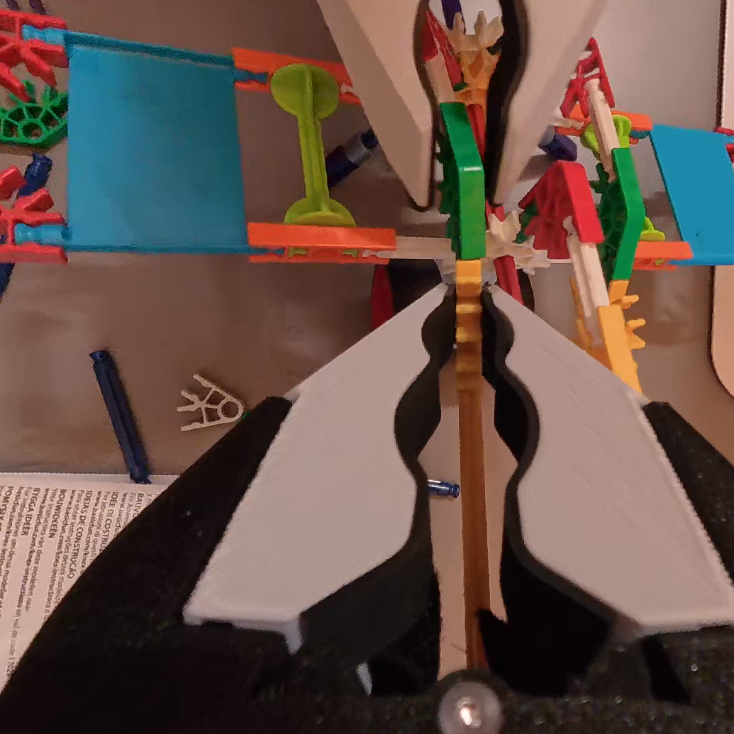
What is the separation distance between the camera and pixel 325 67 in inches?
6.24

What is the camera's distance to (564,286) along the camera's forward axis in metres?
0.24

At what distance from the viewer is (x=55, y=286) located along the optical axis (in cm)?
24.4

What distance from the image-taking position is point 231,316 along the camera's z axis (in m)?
0.24

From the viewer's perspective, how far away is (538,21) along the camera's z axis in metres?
0.11

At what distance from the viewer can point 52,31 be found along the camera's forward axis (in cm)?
15.5

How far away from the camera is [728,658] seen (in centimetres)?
5.4
